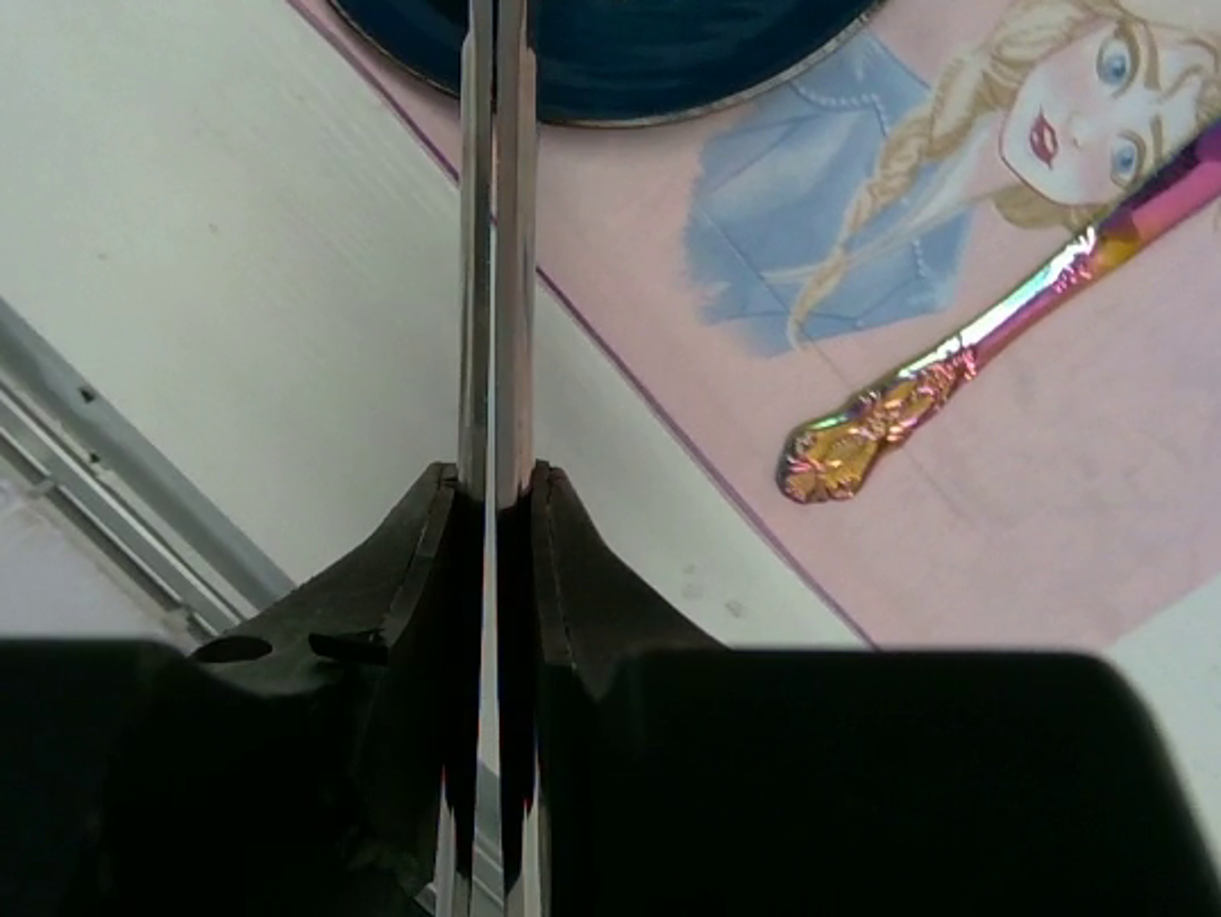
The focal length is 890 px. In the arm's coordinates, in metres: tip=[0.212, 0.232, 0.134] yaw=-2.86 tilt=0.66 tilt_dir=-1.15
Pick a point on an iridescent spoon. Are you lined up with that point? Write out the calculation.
Iridescent spoon: at (831, 452)
Spot straight below the gripper: (558, 344)
Offset right in the picture ≈ 0.084 m
Offset up in the picture ≈ -0.030 m
Picture right, in the arm's axes = (cos(yaw), sin(yaw)) = (cos(-2.86), sin(-2.86)) = (-0.961, -0.278)
Picture up, in the arm's axes = (-sin(yaw), cos(yaw)) = (0.278, -0.961)
Move = offset right · picture right + offset up · picture up = 0.084 · (-0.961, -0.278) + (-0.030) · (0.278, -0.961) = (-0.089, 0.005) m
New position = tip + move = (0.212, 0.232) + (-0.089, 0.005) = (0.123, 0.237) m
Length of the move = √((-0.089)² + 0.005²) = 0.089 m
Lined up (within 0.02 m)? 0.089 ≥ 0.02, so no
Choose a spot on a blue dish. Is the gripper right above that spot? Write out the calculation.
Blue dish: at (679, 10)
Spot straight below the gripper: (558, 344)
Offset right in the picture ≈ 0.030 m
Offset up in the picture ≈ 0.090 m
Picture right, in the arm's axes = (cos(yaw), sin(yaw)) = (cos(-2.86), sin(-2.86)) = (-0.961, -0.278)
Picture up, in the arm's axes = (-sin(yaw), cos(yaw)) = (0.278, -0.961)
Move = offset right · picture right + offset up · picture up = 0.030 · (-0.961, -0.278) + 0.090 · (0.278, -0.961) = (-0.004, -0.095) m
New position = tip + move = (0.212, 0.232) + (-0.004, -0.095) = (0.208, 0.137) m
Length of the move = √((-0.004)² + (-0.095)²) = 0.095 m
Lined up (within 0.02 m)? 0.095 ≥ 0.02, so no
